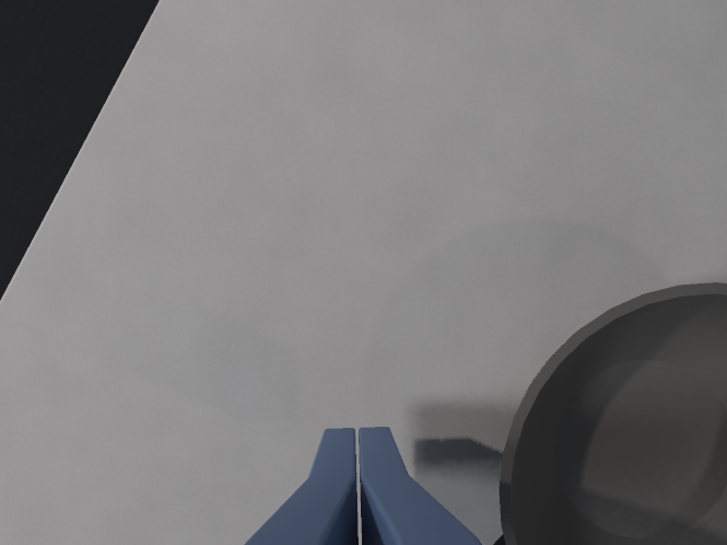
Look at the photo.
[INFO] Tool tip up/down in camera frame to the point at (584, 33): Up
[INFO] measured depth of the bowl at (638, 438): 15 centimeters
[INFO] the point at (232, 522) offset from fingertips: Left: 4 centimeters, down: 3 centimeters and forward: 3 centimeters
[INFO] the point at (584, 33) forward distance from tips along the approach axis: 3 centimeters
